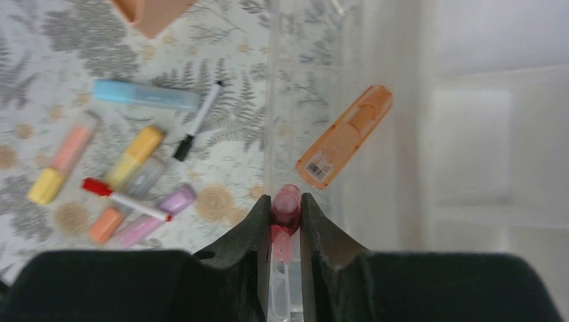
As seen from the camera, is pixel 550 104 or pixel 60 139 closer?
pixel 550 104

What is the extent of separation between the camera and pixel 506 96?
15.2 cm

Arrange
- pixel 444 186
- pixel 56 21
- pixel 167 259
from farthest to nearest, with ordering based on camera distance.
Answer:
pixel 56 21 → pixel 444 186 → pixel 167 259

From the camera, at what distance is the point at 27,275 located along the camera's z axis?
3.2 centimetres

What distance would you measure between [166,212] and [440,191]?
0.943ft

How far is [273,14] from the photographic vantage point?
1.123ft

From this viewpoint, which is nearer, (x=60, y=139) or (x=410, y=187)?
(x=410, y=187)

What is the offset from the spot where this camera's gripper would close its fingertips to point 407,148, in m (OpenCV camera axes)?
(0.060, -0.026, -0.006)

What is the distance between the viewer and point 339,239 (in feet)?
0.28

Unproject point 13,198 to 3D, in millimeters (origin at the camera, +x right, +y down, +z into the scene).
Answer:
(-326, 41, 342)

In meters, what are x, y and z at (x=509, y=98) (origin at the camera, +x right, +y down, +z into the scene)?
(0.118, -0.035, 0.152)

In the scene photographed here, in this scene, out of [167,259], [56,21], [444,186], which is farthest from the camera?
[56,21]

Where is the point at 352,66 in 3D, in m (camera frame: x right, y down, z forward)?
(0.079, -0.117, 0.348)

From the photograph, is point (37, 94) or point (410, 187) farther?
point (37, 94)

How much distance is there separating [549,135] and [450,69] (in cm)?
5.9

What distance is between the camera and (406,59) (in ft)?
0.47

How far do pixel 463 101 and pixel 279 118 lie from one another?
0.23 m

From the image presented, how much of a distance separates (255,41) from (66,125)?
24.6cm

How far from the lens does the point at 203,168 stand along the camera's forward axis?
13.73 inches

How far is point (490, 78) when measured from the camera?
0.15 m

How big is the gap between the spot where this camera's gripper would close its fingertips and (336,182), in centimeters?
21.5

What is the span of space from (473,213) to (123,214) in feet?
1.14

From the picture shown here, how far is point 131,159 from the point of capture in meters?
0.33

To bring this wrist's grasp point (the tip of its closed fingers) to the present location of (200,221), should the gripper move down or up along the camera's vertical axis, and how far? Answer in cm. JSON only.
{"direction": "down", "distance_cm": 5.1}

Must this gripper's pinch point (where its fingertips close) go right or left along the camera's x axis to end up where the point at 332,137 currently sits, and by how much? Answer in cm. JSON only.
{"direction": "right", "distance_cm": 3.1}

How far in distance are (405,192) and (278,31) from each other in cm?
27.1

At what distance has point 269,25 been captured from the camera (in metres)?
0.34
